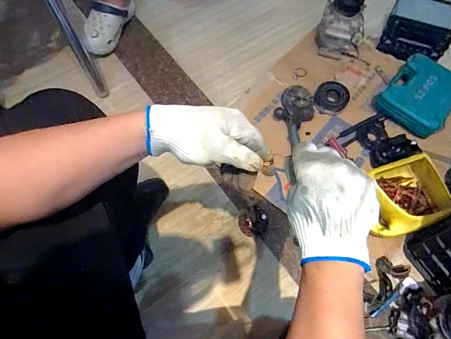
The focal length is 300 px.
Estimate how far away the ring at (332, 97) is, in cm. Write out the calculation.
Edge pixels: (313, 97), (350, 97)
True size ≈ 11.4 cm
Apparent size = 350 − 313 = 37 px
Depth = focal length × true size / apparent size = 300 × 11.4 / 37 = 92.4 cm
